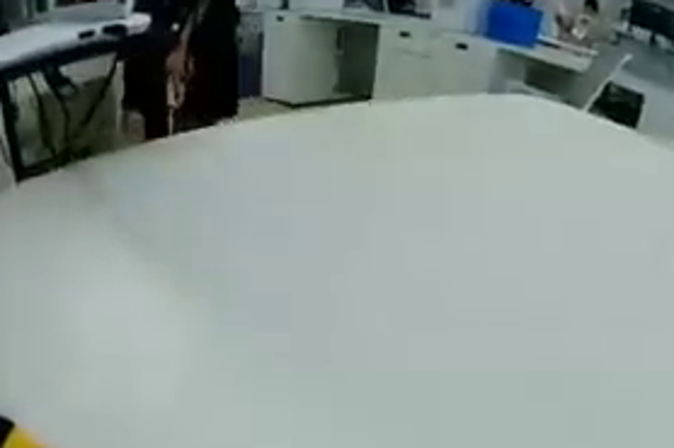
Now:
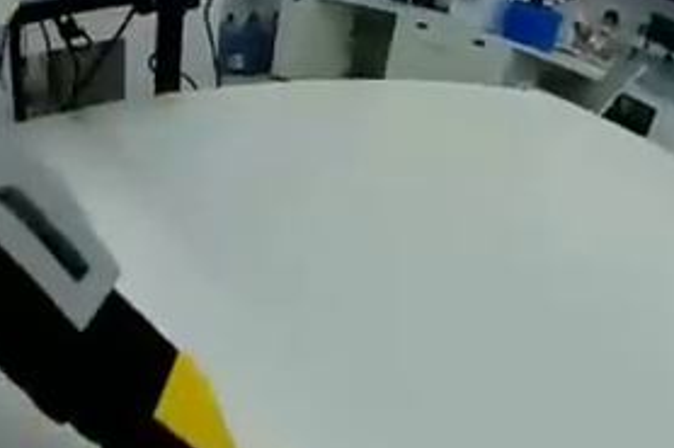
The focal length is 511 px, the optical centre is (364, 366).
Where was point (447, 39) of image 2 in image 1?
[431, 46]
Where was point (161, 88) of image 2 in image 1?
[151, 134]
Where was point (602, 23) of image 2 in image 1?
[583, 11]
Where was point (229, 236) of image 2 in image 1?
[230, 283]
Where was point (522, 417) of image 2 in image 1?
[518, 437]
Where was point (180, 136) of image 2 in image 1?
[175, 183]
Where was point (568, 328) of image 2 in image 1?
[561, 342]
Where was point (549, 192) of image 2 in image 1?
[538, 202]
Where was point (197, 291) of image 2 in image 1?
[205, 343]
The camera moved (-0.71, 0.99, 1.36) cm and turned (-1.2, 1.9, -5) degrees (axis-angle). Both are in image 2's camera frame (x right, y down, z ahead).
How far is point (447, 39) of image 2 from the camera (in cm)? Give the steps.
Same point in image 1: (431, 46)
Lens distortion: too large to triangulate
Estimated depth: about 222.2 cm
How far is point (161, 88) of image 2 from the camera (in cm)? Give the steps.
Same point in image 1: (151, 134)
Lens distortion: too large to triangulate
Estimated depth: about 55.5 cm
